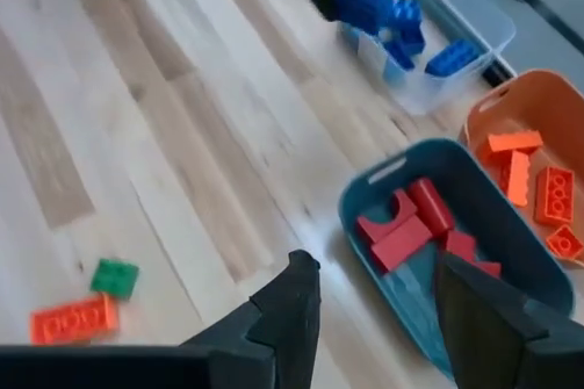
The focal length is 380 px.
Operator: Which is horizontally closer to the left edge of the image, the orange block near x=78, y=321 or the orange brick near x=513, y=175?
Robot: the orange block
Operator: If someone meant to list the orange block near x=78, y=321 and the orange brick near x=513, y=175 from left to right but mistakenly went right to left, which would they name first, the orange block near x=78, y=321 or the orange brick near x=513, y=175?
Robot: the orange brick
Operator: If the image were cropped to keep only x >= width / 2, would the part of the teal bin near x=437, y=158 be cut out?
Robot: no
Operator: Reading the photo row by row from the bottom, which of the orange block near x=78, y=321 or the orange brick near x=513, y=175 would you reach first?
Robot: the orange block
